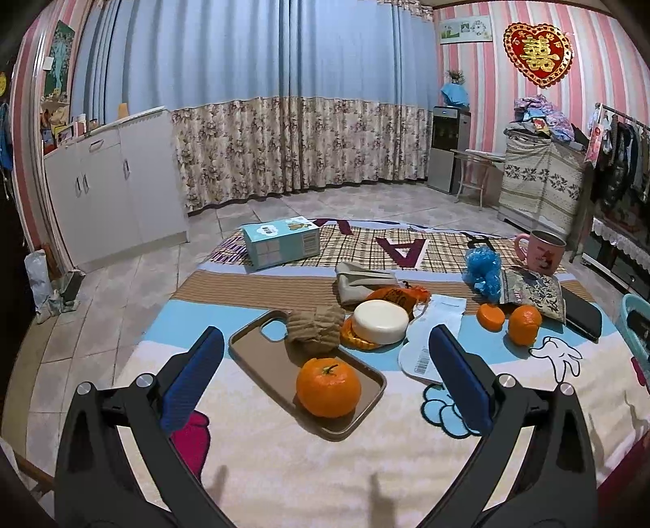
* **far object the surface at 145,306 vs the surface at 124,190:** the surface at 124,190
* **the surface at 388,98 depth from viewpoint:** 2313 millimeters
* **depth reading for the surface at 283,350:** 237 millimeters
* **the surface at 226,168 distance to camera:** 2016 millimeters
* **deeper of the surface at 202,355 and the surface at 439,263:** the surface at 439,263
* **Euclidean the surface at 145,306–the surface at 283,350:** 1116 millimeters
* **the surface at 226,168 / the surface at 124,190 distance:** 1004 millimeters
